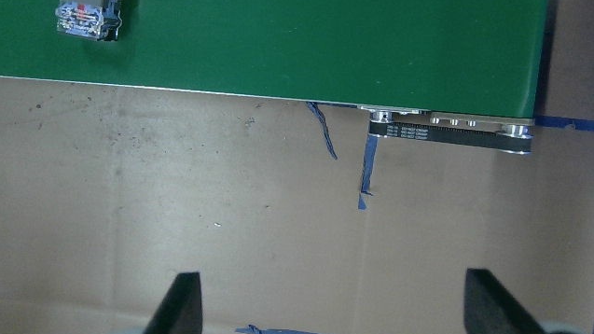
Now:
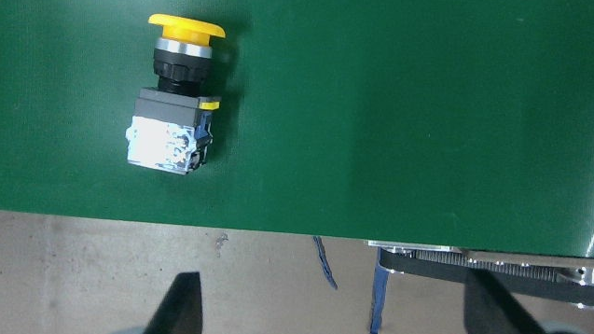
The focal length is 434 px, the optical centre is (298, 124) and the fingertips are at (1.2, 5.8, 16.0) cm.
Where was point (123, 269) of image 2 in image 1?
[173, 144]
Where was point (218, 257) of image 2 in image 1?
[247, 135]
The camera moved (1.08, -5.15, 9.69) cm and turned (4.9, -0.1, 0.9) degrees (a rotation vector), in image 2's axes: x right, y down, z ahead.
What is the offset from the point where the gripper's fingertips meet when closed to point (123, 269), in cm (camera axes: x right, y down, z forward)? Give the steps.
Same point in image 1: (173, 144)
Lens distortion: small
Without the rotation = (173, 144) rotated by (-4.9, 0.1, -0.9) degrees = (173, 183)
Shift in y = 183 - 269 = -86 px
Pixels from centre = 183 - 124 = 59 px
Depth = (focal length × move down - pixels from centre × move ahead) / shift = (434 × (-5.15) - 59 × 9.69) / (-86) = (-2235.1 - 571.71) / (-86) = -2806.81 / (-86) = 32.6 cm
Right of the camera = (x - centre x) × depth / focal length = (123 - 298) × 32.6 / 434 = -13.1 cm
Down from the camera = (y - centre y) × depth / focal length = (269 - 124) × 32.6 / 434 = 10.9 cm
Offset = (right, down, depth) - fingertips = (-13.1, 10.9, 32.6) - (1.2, 5.8, 16.0) = (-14.3, 5.1, 16.6) cm
Would the fingertips close on that exact spot? no
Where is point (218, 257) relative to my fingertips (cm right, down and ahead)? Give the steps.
Same point in image 1: (247, 135)
Lens distortion: small
Without the rotation = (247, 135) rotated by (-4.9, 0.1, -0.9) degrees = (248, 173)
Shift in y = 173 - 257 = -84 px
Pixels from centre = 173 - 124 = 49 px
Depth = (focal length × move down - pixels from centre × move ahead) / shift = (434 × (-5.15) - 49 × 9.69) / (-84) = (-2235.1 - 474.81) / (-84) = -2709.91 / (-84) = 32.3 cm
Right of the camera = (x - centre x) × depth / focal length = (218 - 298) × 32.3 / 434 = -6.0 cm
Down from the camera = (y - centre y) × depth / focal length = (257 - 124) × 32.3 / 434 = 9.9 cm
Offset = (right, down, depth) - fingertips = (-6.0, 9.9, 32.3) - (1.2, 5.8, 16.0) = (-7.2, 4.1, 16.3) cm
Would the fingertips close on that exact spot? no
